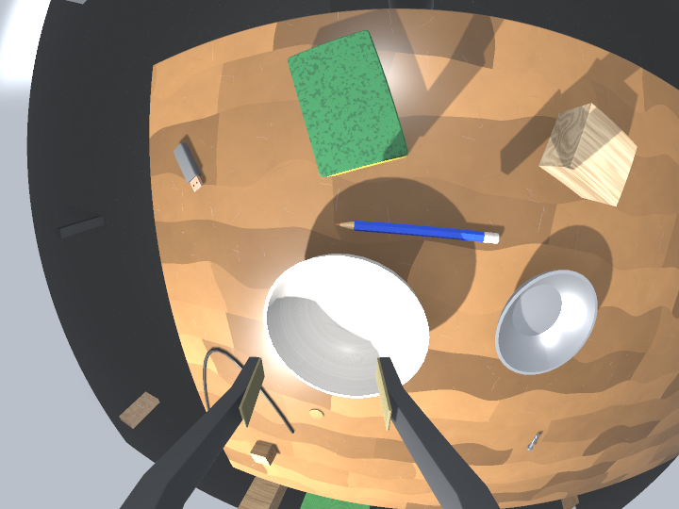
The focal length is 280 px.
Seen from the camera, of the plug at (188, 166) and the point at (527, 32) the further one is the plug at (188, 166).
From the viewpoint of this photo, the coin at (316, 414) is 12.3 inches away.
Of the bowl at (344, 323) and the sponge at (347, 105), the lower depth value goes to the sponge.
